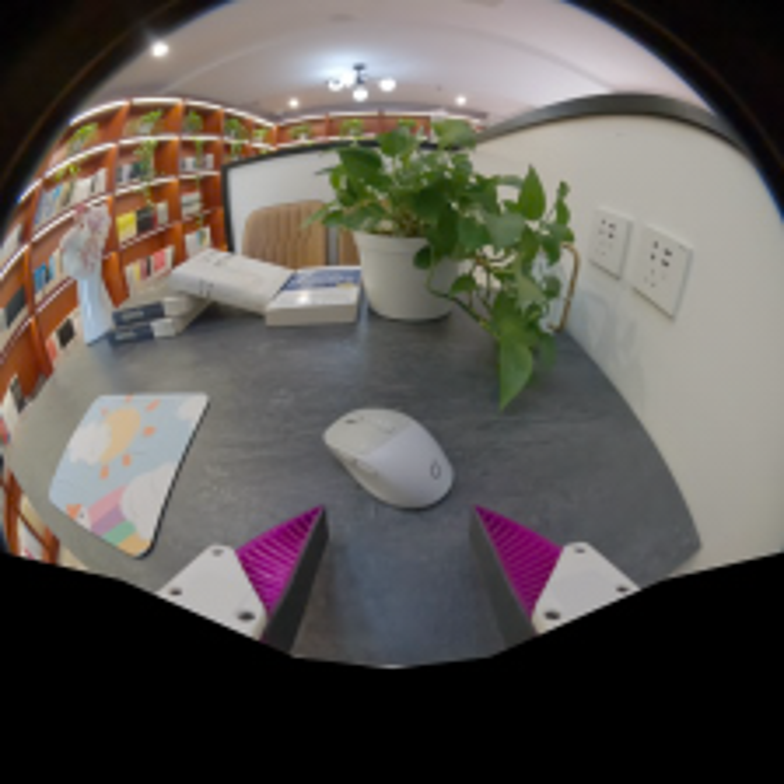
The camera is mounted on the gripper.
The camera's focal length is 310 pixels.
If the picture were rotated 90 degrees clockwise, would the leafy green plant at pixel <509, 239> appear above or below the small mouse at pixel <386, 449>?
below
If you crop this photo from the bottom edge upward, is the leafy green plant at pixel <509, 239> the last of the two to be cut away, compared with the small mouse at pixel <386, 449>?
yes
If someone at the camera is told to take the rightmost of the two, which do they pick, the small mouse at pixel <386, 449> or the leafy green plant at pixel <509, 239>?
the leafy green plant
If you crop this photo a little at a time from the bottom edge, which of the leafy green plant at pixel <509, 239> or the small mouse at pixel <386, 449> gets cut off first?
the small mouse
